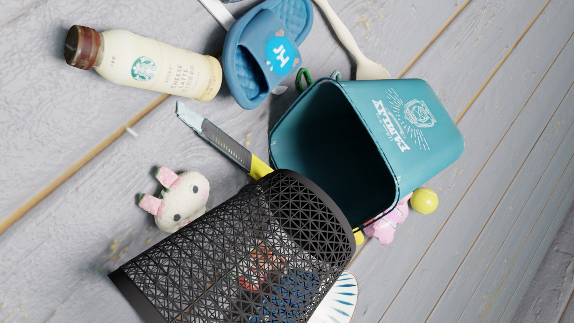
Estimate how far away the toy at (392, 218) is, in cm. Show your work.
Opposite edges: (363, 231), (412, 193)
Actual size ≈ 13.0 cm
Size in the image = sqrt((412 - 363)^2 + (231 - 193)^2) = 62 px
Focal length ≈ 410 px
Distance from the camera = focal length * actual size / size in the image = 410 * 13.0 / 62 = 86.0 cm
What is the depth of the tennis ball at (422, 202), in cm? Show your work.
Opposite edges: (410, 200), (438, 200)
Actual size ≈ 7.0 cm
Size in the image = 438 - 410 = 28 px
Distance from the camera = focal length * actual size / size in the image = 410 * 7.0 / 28 = 102.5 cm
